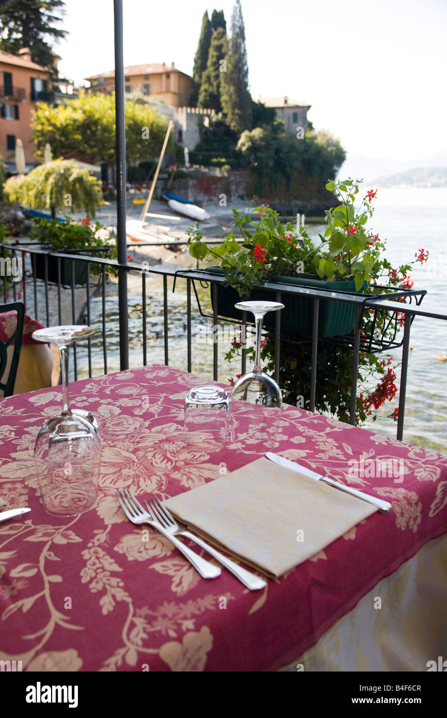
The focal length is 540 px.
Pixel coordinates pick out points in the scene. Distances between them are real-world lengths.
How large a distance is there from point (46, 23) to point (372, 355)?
3030 cm

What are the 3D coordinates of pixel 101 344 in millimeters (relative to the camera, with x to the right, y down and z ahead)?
(-2099, -253, 9289)

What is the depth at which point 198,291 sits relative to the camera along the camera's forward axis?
12891 mm

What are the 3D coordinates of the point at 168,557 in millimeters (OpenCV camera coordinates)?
(-67, 240, 654)

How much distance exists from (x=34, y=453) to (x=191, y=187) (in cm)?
3115

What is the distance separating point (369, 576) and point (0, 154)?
3552 cm

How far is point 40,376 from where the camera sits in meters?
2.40

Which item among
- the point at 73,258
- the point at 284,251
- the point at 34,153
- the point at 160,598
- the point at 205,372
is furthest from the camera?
the point at 34,153

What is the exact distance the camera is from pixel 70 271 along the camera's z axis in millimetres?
4297

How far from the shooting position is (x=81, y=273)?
4.46 meters

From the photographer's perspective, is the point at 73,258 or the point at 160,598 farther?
the point at 73,258

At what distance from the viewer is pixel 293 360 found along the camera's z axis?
102 inches

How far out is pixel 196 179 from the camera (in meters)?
30.5

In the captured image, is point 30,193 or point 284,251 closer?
point 284,251

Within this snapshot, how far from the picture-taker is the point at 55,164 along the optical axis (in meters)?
11.8

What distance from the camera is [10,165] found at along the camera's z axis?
1275 inches

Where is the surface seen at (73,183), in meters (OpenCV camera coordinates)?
(-3.21, -3.76, 11.55)

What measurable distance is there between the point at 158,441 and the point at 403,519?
0.44 metres

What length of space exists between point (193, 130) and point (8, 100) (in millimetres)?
14530

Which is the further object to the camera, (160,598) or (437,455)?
(437,455)

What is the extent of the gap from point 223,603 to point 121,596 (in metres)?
0.11

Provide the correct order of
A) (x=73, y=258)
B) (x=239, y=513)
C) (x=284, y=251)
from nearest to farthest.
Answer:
1. (x=239, y=513)
2. (x=284, y=251)
3. (x=73, y=258)

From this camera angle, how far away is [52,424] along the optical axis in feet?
2.65
